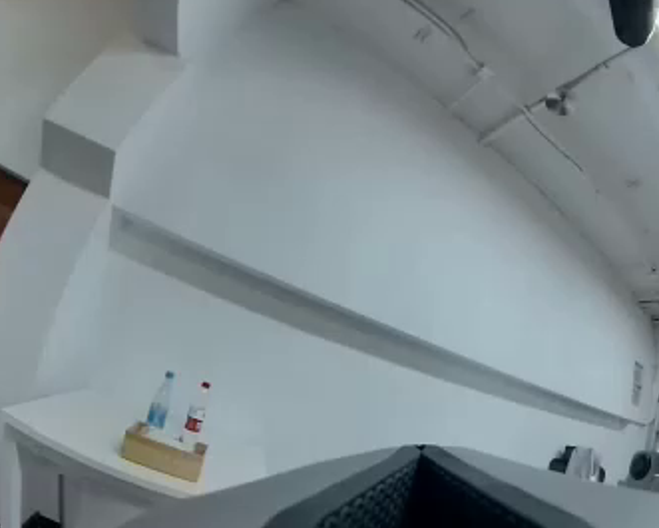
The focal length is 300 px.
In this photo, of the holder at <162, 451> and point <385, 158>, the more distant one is point <385, 158>.
